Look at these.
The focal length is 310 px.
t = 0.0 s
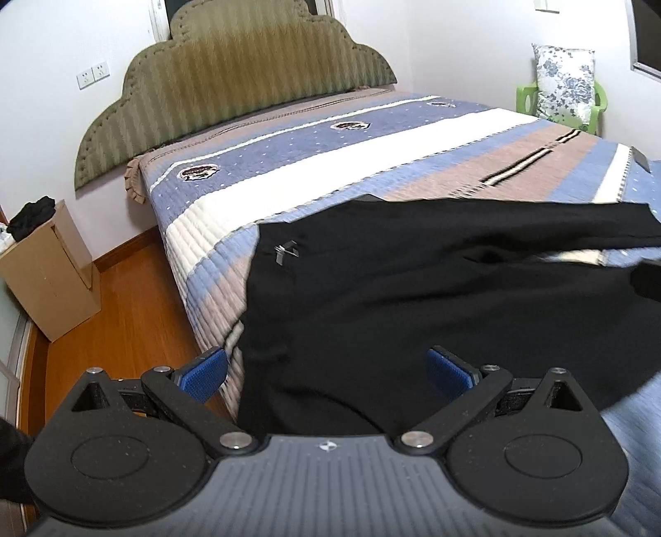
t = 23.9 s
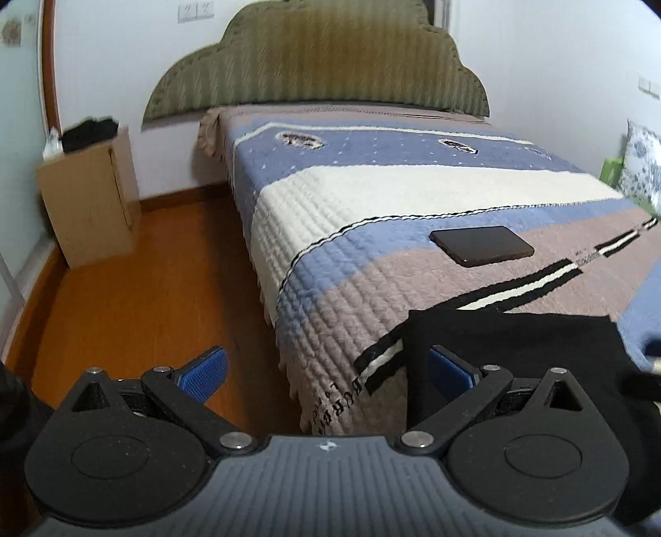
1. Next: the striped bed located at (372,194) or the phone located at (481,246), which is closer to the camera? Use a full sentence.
For the striped bed located at (372,194) versus the phone located at (481,246), closer to the camera is the phone.
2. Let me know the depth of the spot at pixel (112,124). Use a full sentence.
The spot at pixel (112,124) sits 96 centimetres from the camera.
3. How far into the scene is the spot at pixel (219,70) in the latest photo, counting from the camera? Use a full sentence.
Along the camera's viewing axis, the spot at pixel (219,70) in the latest photo is 117 centimetres out.
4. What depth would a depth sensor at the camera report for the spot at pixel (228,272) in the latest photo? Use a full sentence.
The spot at pixel (228,272) in the latest photo is at a depth of 113 centimetres.
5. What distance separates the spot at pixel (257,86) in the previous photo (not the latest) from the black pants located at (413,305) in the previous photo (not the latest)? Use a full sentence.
distance from the spot at pixel (257,86) in the previous photo (not the latest) to the black pants located at (413,305) in the previous photo (not the latest) is roughly 171 centimetres
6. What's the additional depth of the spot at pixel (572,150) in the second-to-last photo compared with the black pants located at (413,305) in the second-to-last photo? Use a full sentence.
The camera's distance to the spot at pixel (572,150) in the second-to-last photo is greater than its distance to the black pants located at (413,305) in the second-to-last photo by 40 centimetres.
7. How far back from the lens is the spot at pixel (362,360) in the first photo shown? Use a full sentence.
The picture puts the spot at pixel (362,360) in the first photo shown at a depth of 24 centimetres.
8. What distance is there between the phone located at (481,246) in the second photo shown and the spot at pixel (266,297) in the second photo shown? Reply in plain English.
Straight-line distance, the phone located at (481,246) in the second photo shown to the spot at pixel (266,297) in the second photo shown: 34 centimetres.
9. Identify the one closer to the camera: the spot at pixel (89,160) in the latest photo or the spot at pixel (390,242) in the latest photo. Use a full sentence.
When the spot at pixel (89,160) in the latest photo and the spot at pixel (390,242) in the latest photo are compared by distance to the camera, the closer is the spot at pixel (390,242) in the latest photo.
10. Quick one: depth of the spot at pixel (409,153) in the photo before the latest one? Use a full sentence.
Seen from the camera, the spot at pixel (409,153) in the photo before the latest one lies at a depth of 70 centimetres.
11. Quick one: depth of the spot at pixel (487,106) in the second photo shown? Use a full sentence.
The distance between the lens and the spot at pixel (487,106) in the second photo shown is 184 centimetres.
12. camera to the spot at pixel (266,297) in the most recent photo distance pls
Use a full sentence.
Seen from the camera, the spot at pixel (266,297) in the most recent photo lies at a depth of 50 centimetres.
